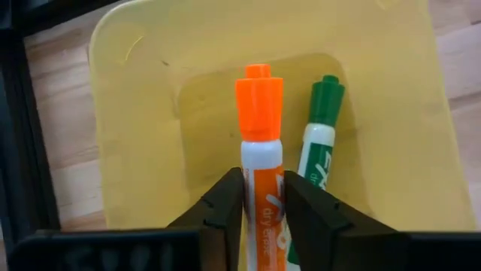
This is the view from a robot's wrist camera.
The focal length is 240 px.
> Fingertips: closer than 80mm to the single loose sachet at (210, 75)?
not in frame
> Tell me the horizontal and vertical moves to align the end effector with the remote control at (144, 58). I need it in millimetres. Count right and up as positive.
can't see any remote control
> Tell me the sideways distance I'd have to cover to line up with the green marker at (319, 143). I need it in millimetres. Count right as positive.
+30
